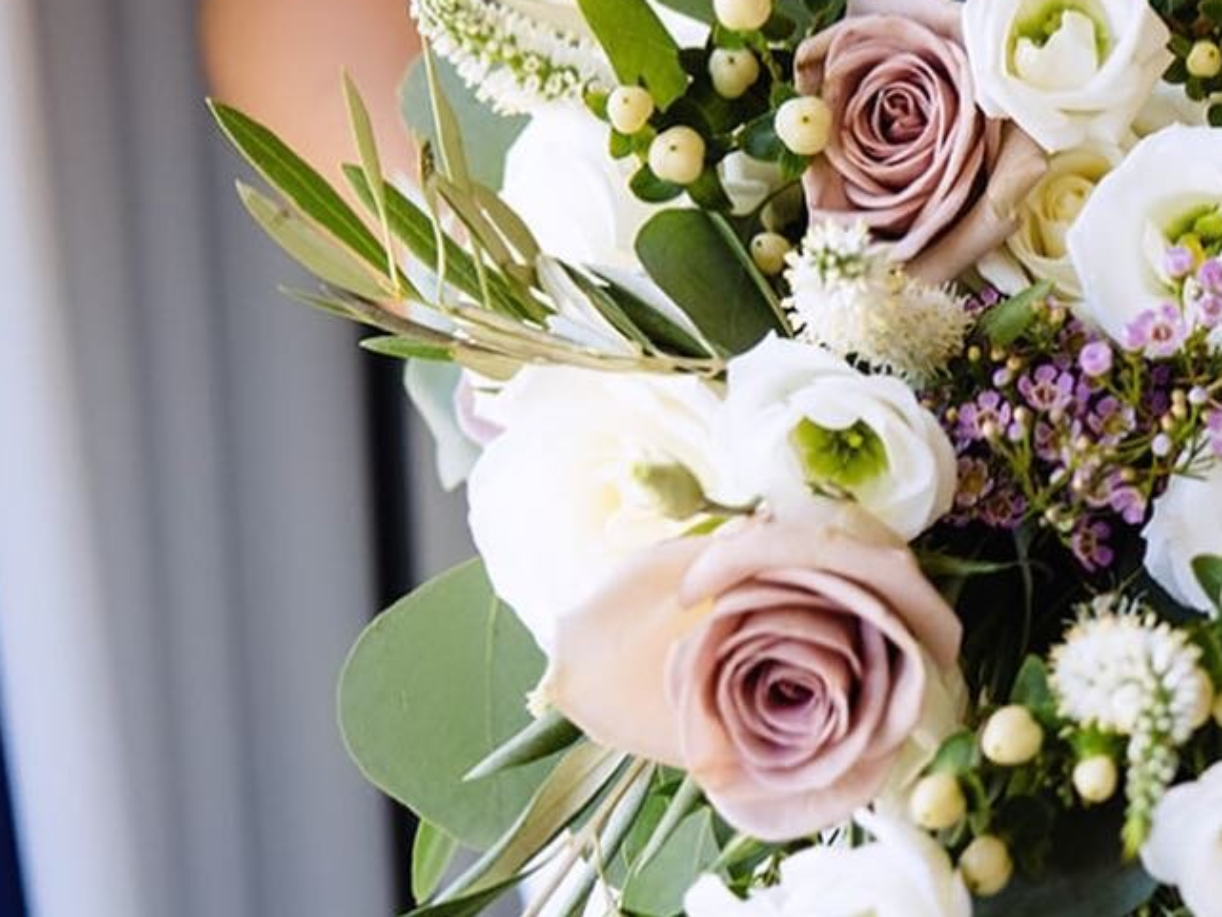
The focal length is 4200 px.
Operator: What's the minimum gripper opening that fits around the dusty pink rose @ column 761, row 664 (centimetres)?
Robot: 7.9 cm
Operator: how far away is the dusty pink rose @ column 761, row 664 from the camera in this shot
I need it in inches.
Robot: 32.1 in
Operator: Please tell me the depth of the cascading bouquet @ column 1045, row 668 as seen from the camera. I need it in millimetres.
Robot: 837 mm
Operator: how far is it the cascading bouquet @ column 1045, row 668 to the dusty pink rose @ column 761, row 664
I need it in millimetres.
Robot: 59 mm
